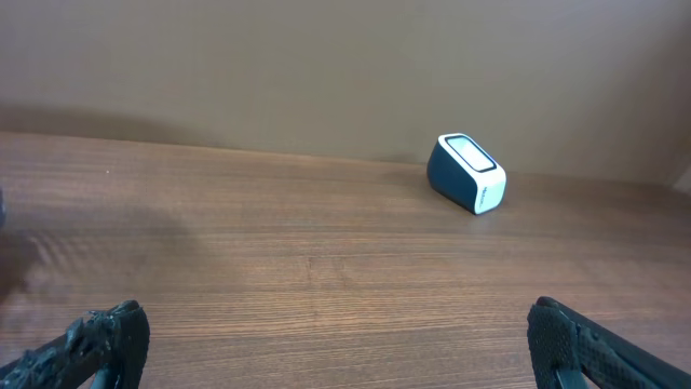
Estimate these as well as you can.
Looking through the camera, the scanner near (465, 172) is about 53.3 centimeters away.
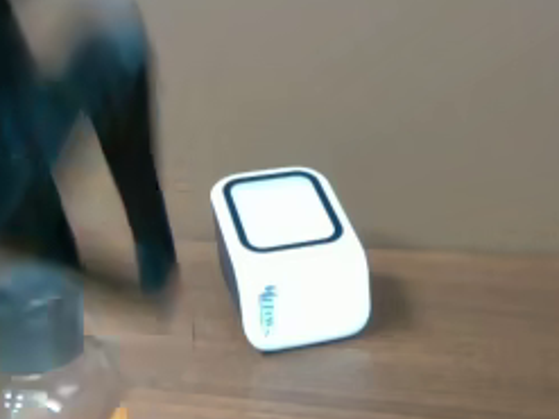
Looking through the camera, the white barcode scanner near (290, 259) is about 48.0 centimeters away.
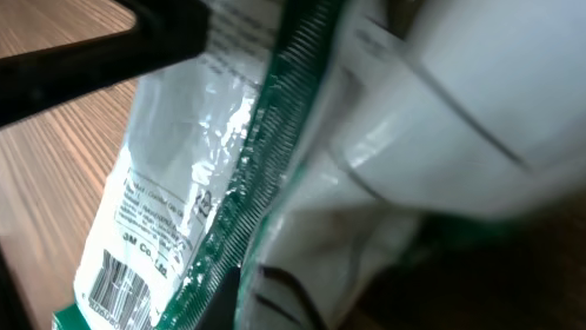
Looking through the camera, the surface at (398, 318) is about 9.0 centimeters away.
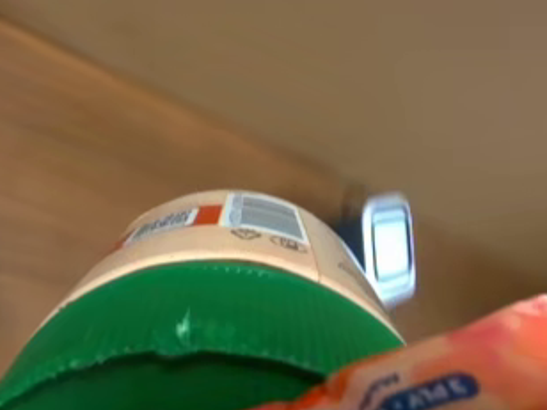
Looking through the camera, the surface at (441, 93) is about 59.4 centimeters away.
